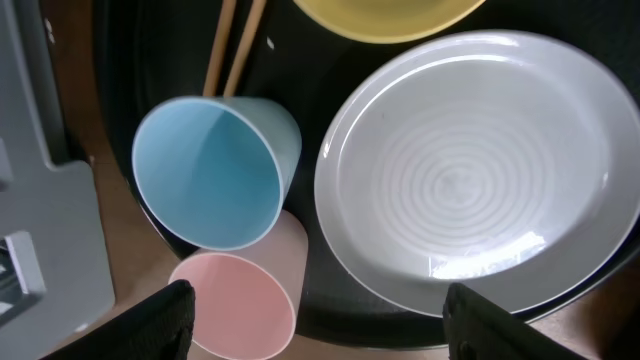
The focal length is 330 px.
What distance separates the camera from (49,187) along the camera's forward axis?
23.9 cm

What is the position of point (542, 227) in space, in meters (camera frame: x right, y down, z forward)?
(0.149, 0.032, 0.212)

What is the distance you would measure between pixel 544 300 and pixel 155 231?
30.1 cm

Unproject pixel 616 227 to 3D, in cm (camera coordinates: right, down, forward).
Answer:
(17.7, 2.8, 19.0)

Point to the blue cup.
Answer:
(205,171)

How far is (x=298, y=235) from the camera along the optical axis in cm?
23.3

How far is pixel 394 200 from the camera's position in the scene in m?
0.227

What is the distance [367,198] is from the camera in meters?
0.230

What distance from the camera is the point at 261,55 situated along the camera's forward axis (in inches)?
8.28

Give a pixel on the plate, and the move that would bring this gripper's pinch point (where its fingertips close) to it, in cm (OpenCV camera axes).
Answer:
(470, 171), offset (10.0, -4.0, 11.5)

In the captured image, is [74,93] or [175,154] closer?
[175,154]

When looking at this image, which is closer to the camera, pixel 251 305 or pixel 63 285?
pixel 251 305

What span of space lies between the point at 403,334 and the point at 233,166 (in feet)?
0.611

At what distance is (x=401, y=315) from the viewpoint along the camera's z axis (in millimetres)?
262

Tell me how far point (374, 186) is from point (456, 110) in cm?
7.1

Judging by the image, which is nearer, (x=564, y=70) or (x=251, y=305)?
(x=564, y=70)

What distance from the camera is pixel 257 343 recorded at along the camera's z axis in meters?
0.195

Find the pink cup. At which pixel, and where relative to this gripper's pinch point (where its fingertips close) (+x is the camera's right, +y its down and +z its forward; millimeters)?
(235,306), offset (-53, 47, 114)

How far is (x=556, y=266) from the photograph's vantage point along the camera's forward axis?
8.31 inches

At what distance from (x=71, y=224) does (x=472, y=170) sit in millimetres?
309
